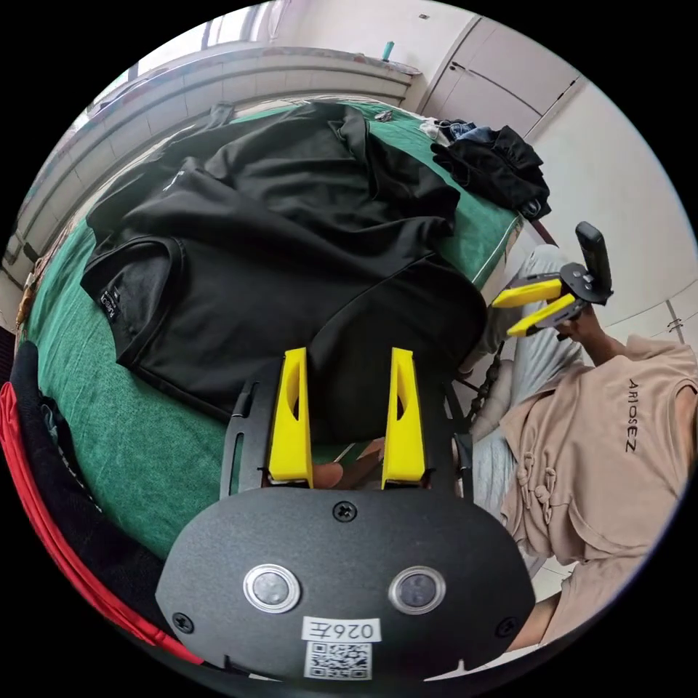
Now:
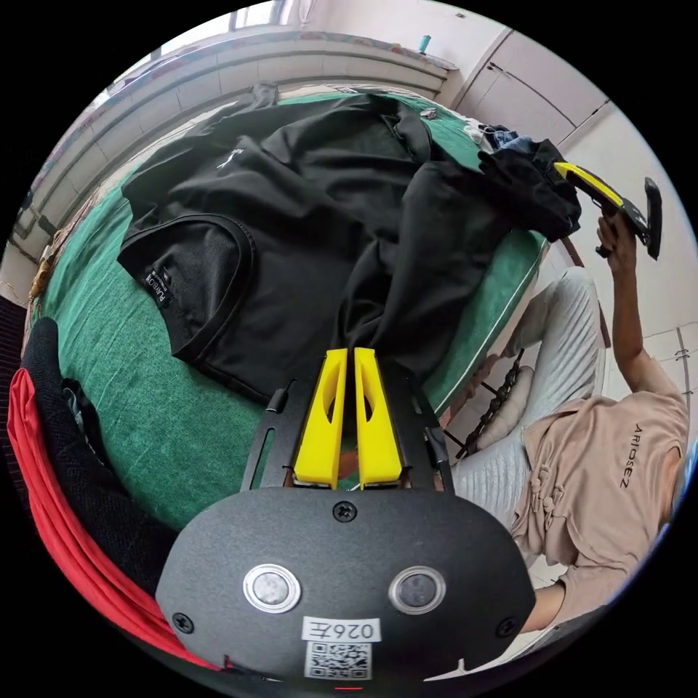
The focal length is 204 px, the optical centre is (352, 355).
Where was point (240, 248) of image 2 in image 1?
moved
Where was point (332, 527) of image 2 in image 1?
on the gripper
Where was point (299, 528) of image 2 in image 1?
on the gripper
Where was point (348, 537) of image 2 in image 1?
on the gripper
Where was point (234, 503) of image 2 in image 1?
on the gripper
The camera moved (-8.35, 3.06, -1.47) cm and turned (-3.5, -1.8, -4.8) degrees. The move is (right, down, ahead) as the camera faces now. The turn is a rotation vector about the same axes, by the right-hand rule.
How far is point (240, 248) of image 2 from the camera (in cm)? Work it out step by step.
Match in image 1: it moved, so can't triangulate
Depth ≈ 18.0 cm
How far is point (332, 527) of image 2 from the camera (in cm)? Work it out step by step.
Match in image 1: it moves with the camera, so can't triangulate
Depth ≈ 4.2 cm
